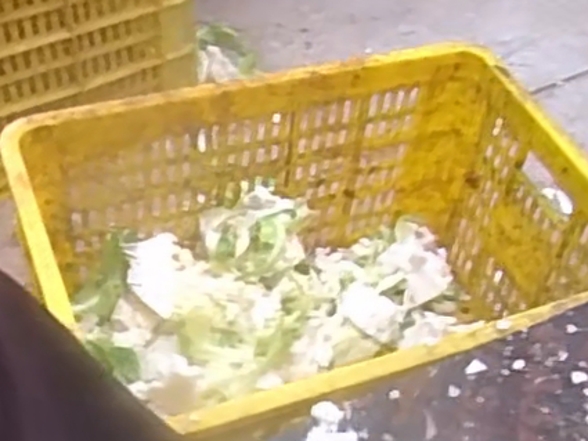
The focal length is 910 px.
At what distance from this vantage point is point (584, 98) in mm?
1479

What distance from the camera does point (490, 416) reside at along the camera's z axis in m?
0.65

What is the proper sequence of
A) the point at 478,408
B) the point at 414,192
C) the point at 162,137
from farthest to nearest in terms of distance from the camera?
the point at 414,192, the point at 162,137, the point at 478,408

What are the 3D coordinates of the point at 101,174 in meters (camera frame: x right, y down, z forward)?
(-0.189, -0.045, 0.898)

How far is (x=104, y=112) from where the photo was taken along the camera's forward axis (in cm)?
85.0

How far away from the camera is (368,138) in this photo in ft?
3.33

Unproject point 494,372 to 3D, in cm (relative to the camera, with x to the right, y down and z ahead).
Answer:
(15.0, 11.4, 67.5)

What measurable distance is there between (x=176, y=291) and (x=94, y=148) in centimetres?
17.8

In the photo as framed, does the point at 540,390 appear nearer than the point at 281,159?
Yes

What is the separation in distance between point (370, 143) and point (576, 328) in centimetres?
37.9

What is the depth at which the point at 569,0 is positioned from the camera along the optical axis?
172.0 cm

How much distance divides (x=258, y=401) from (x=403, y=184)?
0.52 meters

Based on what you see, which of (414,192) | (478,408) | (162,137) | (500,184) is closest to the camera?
(478,408)

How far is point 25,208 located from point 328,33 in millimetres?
922

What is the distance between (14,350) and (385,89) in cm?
60.7

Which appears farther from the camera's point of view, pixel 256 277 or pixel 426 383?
pixel 256 277

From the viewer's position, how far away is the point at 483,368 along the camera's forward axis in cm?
67.5

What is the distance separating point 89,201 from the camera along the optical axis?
907 millimetres

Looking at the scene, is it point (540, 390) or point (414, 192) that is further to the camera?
point (414, 192)

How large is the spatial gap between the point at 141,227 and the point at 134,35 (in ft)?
1.02

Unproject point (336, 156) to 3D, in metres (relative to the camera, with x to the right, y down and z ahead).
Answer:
(0.048, -0.071, 1.016)

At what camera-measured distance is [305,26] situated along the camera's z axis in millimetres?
1550

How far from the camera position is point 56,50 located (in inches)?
43.03
